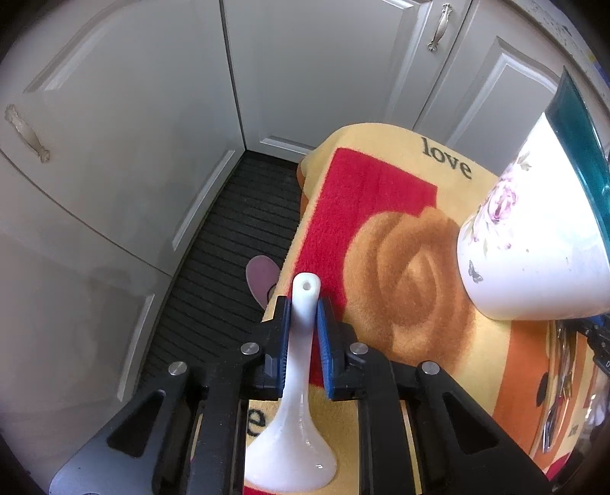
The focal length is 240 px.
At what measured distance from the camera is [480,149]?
1.259 feet

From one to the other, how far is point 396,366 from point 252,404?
84 mm

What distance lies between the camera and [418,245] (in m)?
0.144

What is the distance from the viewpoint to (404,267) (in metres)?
0.138

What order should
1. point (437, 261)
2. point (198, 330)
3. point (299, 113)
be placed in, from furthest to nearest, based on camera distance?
1. point (198, 330)
2. point (299, 113)
3. point (437, 261)

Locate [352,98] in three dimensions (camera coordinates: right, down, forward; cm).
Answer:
(10.9, -32.8, 42.5)

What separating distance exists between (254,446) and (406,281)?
135mm

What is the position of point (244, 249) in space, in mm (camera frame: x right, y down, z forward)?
(-161, 0, 656)

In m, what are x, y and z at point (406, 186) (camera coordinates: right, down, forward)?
(0.078, -0.047, 0.160)

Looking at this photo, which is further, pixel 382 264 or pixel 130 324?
pixel 130 324

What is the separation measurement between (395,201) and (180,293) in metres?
0.625

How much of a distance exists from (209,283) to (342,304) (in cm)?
56.5

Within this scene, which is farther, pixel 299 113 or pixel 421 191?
pixel 299 113

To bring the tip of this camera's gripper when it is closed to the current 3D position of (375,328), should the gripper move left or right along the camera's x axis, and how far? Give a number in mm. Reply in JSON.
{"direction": "right", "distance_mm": 42}

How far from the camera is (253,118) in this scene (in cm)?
58.2

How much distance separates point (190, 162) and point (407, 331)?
0.542 m

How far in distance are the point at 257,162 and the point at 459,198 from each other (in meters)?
0.711

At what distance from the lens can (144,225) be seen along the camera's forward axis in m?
0.398

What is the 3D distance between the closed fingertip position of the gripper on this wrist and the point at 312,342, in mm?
20

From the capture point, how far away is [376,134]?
0.179m

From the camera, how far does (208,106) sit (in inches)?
17.19

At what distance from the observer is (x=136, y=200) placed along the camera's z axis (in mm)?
351

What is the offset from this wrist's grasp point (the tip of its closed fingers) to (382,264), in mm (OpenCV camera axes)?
(50, -26, 7)

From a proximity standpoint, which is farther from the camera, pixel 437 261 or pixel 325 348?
pixel 437 261

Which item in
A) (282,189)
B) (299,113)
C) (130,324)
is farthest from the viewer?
(282,189)

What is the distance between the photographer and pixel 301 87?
0.439m

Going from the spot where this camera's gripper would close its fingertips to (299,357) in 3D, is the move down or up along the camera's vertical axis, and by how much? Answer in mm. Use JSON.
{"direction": "down", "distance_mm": 23}
